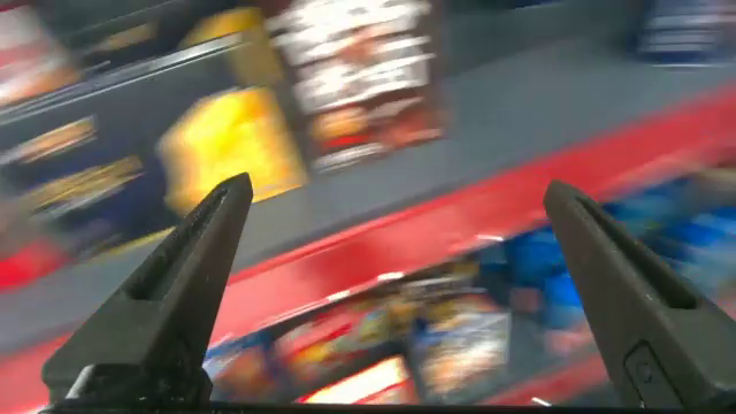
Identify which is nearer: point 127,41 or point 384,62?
point 384,62

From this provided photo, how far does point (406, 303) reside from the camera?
1.670ft

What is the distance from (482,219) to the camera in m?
0.25

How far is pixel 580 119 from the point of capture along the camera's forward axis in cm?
27.2

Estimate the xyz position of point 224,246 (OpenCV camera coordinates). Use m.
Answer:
(-0.039, 0.009, 0.103)

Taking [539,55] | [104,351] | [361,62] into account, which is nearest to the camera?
[104,351]

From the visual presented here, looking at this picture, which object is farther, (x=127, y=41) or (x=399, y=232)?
(x=127, y=41)

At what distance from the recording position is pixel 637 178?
0.885 feet

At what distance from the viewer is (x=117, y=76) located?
209 millimetres

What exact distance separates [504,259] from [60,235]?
0.51 meters

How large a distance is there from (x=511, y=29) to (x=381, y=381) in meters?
0.43

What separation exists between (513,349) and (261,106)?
1.582 feet

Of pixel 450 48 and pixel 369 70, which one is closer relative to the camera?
pixel 369 70

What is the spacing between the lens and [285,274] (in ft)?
0.78

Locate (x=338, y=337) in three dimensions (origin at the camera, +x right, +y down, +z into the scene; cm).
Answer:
(-4.1, 17.5, 52.7)

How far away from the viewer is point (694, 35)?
0.915ft

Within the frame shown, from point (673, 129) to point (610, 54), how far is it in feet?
0.34

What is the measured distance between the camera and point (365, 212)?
9.71 inches

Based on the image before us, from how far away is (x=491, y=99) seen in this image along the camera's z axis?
0.31 metres

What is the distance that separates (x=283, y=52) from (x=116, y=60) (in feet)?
0.81

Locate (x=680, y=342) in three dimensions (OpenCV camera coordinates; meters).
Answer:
(0.056, 0.023, 0.068)

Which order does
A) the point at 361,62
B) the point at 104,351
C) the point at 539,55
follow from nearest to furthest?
1. the point at 104,351
2. the point at 361,62
3. the point at 539,55

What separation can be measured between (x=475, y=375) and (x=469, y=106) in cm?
37.5
